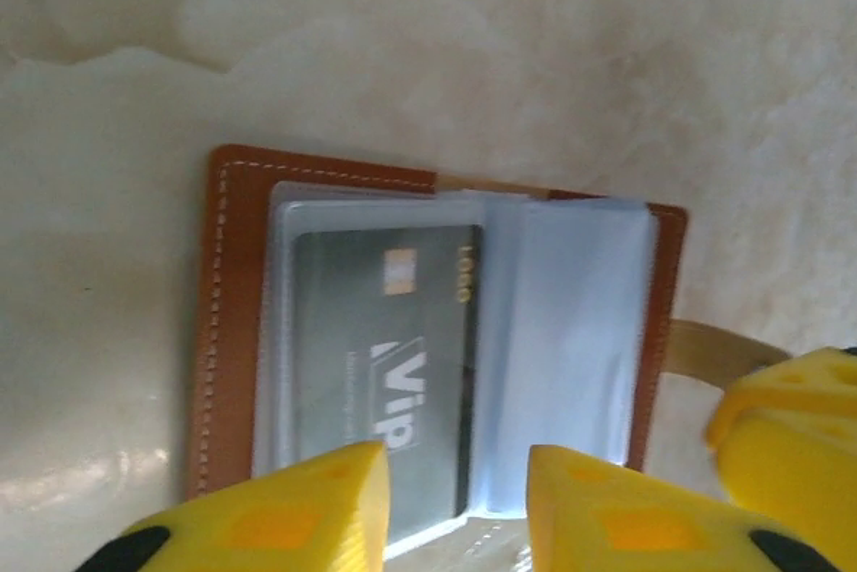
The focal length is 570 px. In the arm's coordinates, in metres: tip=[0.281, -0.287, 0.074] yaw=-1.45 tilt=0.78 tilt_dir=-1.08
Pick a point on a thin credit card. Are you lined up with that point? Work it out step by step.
Thin credit card: pixel (384, 299)
Going straight down, the gripper lands at: (317, 385)
Gap right in the picture ≈ 0.018 m
Gap up in the picture ≈ 0.018 m
Picture right, in the arm's axes = (cos(yaw), sin(yaw)) = (cos(-1.45), sin(-1.45)) = (0.121, -0.993)
Picture up, in the arm's axes = (-sin(yaw), cos(yaw)) = (0.993, 0.121)
Move = gap right · picture right + gap up · picture up = 0.018 · (0.121, -0.993) + 0.018 · (0.993, 0.121) = (0.020, -0.016) m
Target = tip + move = (0.281, -0.287) + (0.020, -0.016) = (0.301, -0.303) m
Distance to move = √(0.020² + (-0.016)²) = 0.026 m
Lined up (within 0.02 m)? 0.026 ≥ 0.02, so no
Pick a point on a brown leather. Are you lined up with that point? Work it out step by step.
Brown leather: pixel (715, 356)
Going straight down, the gripper lands at: (317, 385)
Gap right in the picture ≈ 0.137 m
Gap up in the picture ≈ -0.018 m (as if seen from straight overhead; perspective puts the point's pixel above the landing spot)
Picture right, in the arm's axes = (cos(yaw), sin(yaw)) = (cos(-1.45), sin(-1.45)) = (0.121, -0.993)
Picture up, in the arm's axes = (-sin(yaw), cos(yaw)) = (0.993, 0.121)
Move = gap right · picture right + gap up · picture up = 0.137 · (0.121, -0.993) + (-0.018) · (0.993, 0.121) = (-0.001, -0.138) m
Target = tip + move = (0.281, -0.287) + (-0.001, -0.138) = (0.280, -0.425) m
Distance to move = √((-0.001)² + (-0.138)²) = 0.138 m
Lined up (within 0.02 m)? 0.138 ≥ 0.02, so no
